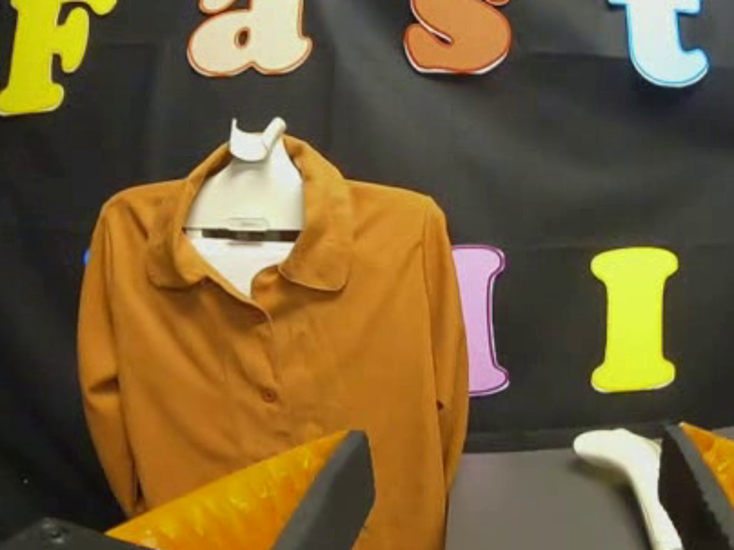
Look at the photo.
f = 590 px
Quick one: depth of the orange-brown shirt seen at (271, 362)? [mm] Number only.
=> 610
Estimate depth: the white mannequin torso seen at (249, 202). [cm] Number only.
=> 62
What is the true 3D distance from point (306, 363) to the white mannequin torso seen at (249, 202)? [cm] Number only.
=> 20
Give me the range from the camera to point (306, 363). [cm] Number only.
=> 61
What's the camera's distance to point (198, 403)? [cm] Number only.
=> 62
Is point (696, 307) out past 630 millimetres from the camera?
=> Yes.
